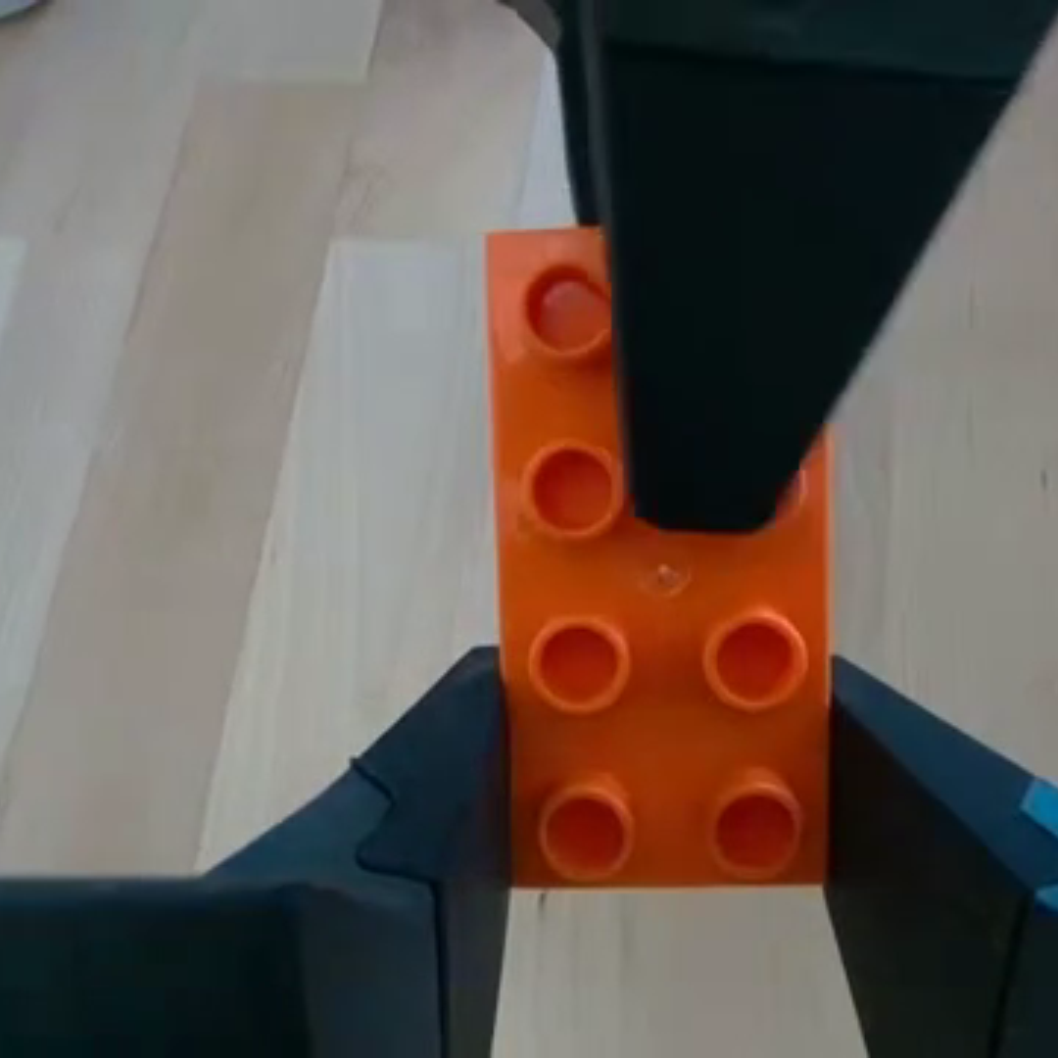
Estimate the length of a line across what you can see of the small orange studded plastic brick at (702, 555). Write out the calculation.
Actual span ≈ 3.0 cm
Edges: (501, 563), (824, 551)
Span in pixels = √((824 - 501)² + (563 - 551)²) = 323 px
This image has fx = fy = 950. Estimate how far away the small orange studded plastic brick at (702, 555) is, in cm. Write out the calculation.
Distance from the camera = focal length · actual span / span in pixels = 950 · 3.0 / 323 = 8.8 cm
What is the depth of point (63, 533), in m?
0.228
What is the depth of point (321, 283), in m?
0.243
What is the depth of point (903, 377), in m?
0.223
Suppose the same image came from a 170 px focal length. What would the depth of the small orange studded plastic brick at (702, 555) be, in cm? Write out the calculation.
Distance from the camera = focal length · actual span / span in pixels = 170 · 3.0 / 323 = 1.6 cm
